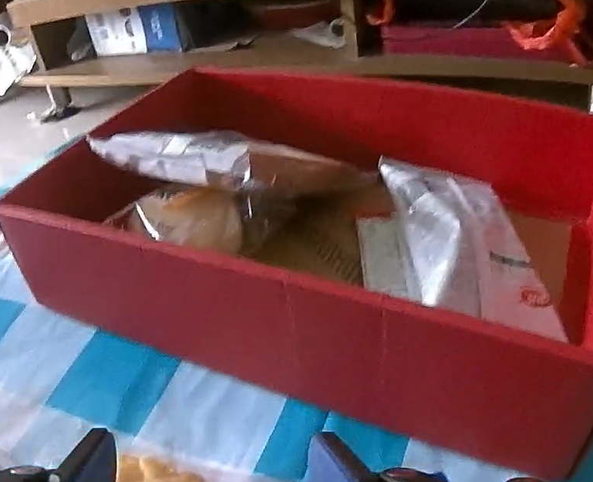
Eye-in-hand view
Find the distance between the spot at 308,28 and the camera. I need it in inches. Return JSON. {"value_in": 41.6}
I'm wondering how far the spot at 442,278 is from the spot at 106,207. I need it in inches. Return JSON. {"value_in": 7.7}
Compute the depth of the spot at 523,183 in camera coordinates. I need it in inches. Return JSON. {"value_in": 12.8}
Which lies at the greater depth: the spot at 206,173 or the spot at 106,207? Return JSON. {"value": "spot at 106,207"}
